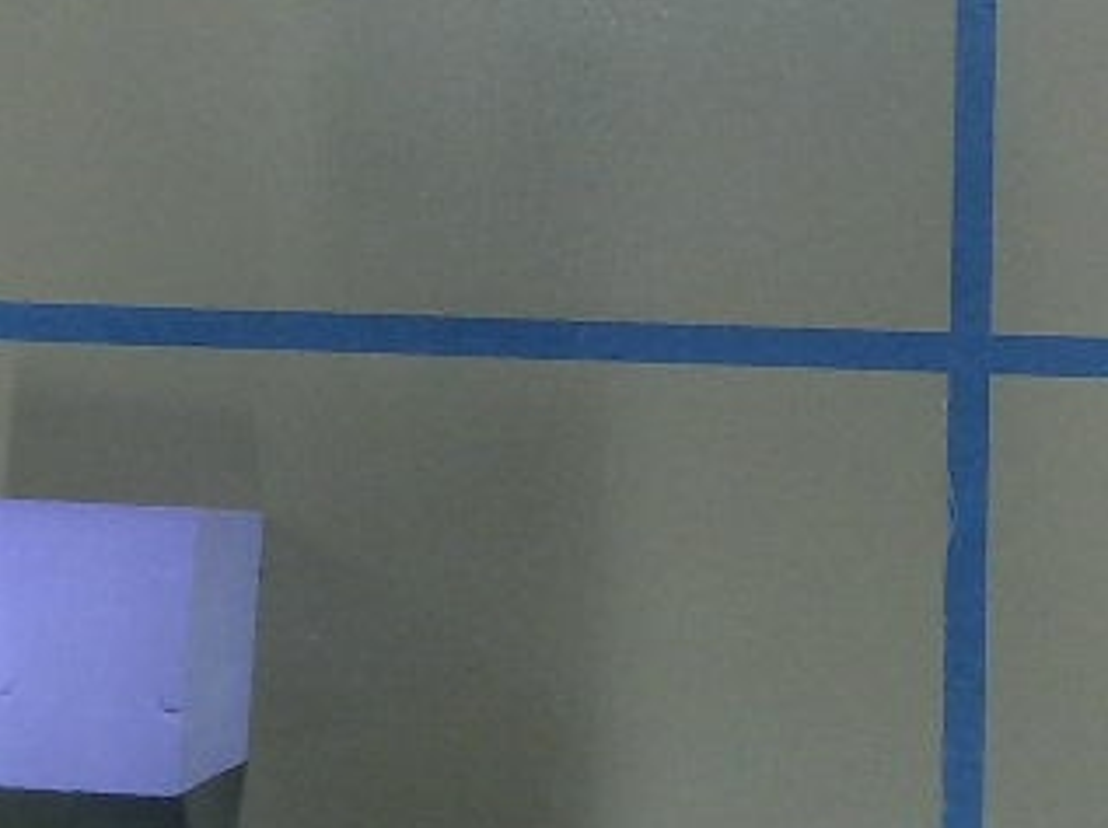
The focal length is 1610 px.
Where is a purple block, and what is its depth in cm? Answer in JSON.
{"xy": [78, 662], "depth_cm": 34.2}
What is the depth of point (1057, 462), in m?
0.39
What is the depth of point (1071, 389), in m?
0.40
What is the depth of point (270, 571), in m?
0.40
